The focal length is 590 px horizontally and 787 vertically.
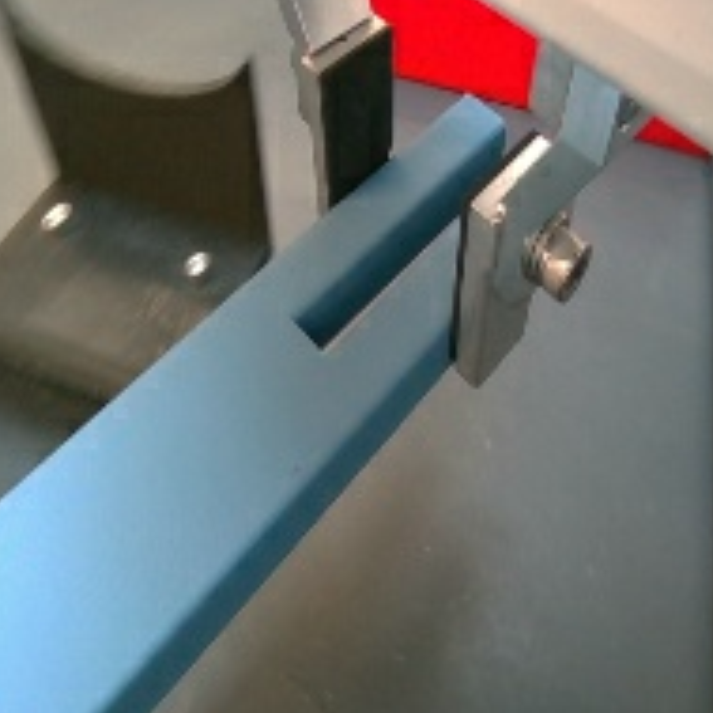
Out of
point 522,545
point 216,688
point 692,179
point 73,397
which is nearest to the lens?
point 216,688

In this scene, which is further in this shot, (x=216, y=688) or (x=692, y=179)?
(x=692, y=179)

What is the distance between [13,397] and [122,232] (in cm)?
7.6

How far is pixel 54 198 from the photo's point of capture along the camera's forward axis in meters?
0.30

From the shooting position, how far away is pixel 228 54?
0.39 m

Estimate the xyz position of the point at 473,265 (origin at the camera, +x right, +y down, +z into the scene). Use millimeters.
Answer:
(24, -14, 122)

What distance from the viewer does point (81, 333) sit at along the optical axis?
0.844 feet

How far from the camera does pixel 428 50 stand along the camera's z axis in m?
0.36

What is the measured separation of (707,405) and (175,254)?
9.56 inches

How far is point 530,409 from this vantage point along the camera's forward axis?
24.2 cm

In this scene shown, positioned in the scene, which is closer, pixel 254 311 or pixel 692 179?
pixel 254 311

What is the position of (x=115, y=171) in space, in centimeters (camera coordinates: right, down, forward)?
(-11.6, -6.7, 29.3)

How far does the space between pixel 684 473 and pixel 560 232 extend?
0.15m

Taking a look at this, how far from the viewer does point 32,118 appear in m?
0.35

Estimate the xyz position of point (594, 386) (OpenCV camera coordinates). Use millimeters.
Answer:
(102, 10, 247)

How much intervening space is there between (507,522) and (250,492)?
4.97 inches

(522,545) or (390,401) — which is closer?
(390,401)

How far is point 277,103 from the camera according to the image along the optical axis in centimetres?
36.0

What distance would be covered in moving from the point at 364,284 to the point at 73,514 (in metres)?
0.08

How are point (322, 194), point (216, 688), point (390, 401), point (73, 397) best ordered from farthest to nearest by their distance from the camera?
1. point (73, 397)
2. point (216, 688)
3. point (322, 194)
4. point (390, 401)

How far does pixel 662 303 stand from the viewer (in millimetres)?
273

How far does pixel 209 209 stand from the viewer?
28.3cm

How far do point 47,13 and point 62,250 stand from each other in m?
0.21
